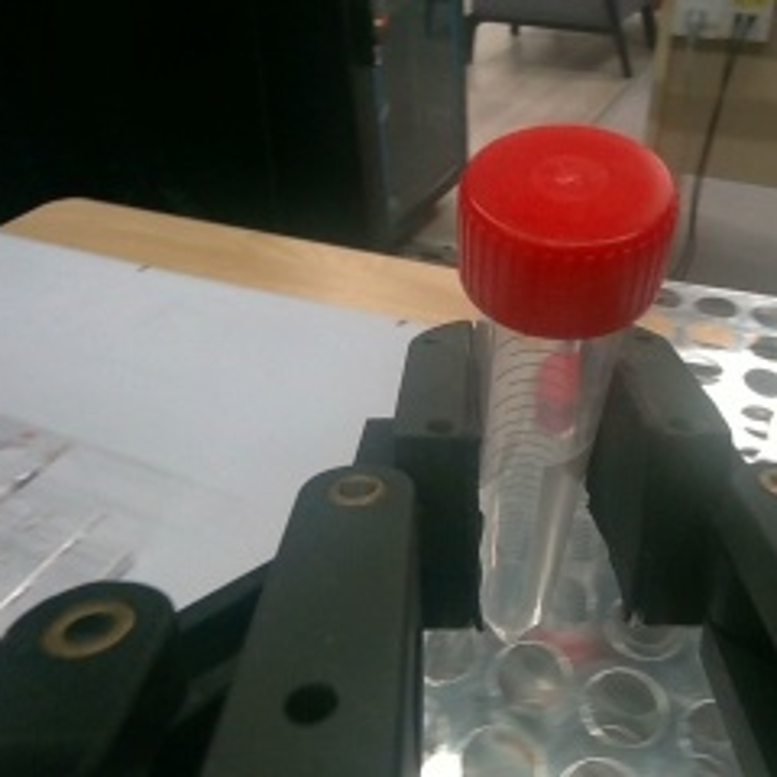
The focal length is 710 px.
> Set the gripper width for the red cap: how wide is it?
roughly 17 mm
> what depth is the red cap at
roughly 57 mm
